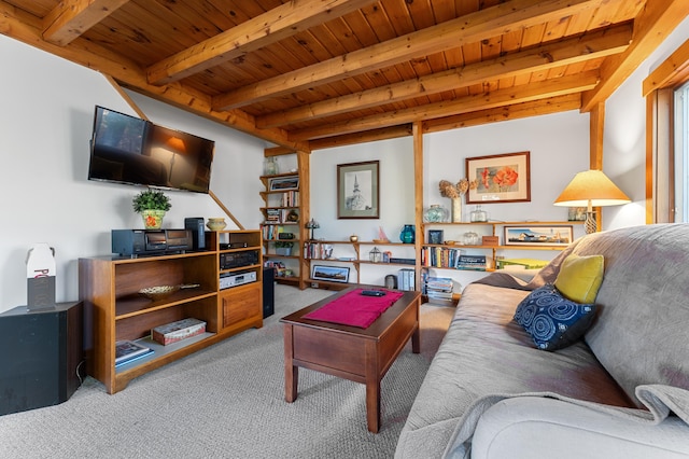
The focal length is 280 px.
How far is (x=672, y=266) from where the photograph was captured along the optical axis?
3.12 feet

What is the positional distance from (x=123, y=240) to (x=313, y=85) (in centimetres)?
195

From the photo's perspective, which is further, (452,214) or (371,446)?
(452,214)

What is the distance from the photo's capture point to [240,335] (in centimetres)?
258

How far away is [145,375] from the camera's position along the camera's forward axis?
1.91 metres

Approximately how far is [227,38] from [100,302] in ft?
6.46

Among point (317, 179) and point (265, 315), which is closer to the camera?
point (265, 315)

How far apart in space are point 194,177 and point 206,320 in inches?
52.4

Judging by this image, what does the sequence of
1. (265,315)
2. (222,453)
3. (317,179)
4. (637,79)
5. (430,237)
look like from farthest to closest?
(317,179)
(430,237)
(265,315)
(637,79)
(222,453)

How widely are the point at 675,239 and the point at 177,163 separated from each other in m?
3.15

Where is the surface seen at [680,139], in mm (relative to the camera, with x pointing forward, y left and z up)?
(1816, -2185, 584)

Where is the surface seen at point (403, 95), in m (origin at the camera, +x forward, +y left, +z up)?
(2.80, -0.59, 1.34)

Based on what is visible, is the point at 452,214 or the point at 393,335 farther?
the point at 452,214

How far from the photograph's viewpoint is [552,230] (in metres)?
3.11

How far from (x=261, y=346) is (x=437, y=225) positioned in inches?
101

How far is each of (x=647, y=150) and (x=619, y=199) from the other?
14.5 inches

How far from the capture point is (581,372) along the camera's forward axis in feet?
3.42

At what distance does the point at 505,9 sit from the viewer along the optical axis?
172cm

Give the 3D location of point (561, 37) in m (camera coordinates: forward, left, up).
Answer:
(2.12, -1.65, 1.46)

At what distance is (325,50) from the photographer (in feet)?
7.42

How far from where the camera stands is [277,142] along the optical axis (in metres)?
3.97

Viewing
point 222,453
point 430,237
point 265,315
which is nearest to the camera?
point 222,453

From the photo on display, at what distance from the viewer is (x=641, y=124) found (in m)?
2.07
